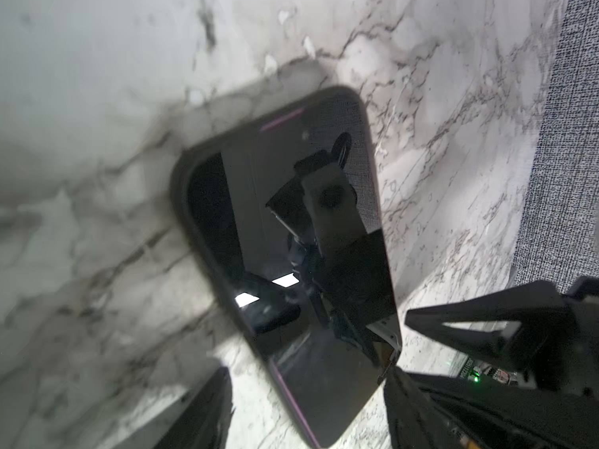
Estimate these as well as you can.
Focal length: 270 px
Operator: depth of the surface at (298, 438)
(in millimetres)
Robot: approx. 134 mm
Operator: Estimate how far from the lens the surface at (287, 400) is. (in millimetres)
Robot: approx. 113 mm
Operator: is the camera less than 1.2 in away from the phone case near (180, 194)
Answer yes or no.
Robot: no
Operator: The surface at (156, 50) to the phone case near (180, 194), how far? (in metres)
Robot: approx. 0.032 m
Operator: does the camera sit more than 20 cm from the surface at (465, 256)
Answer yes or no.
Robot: yes
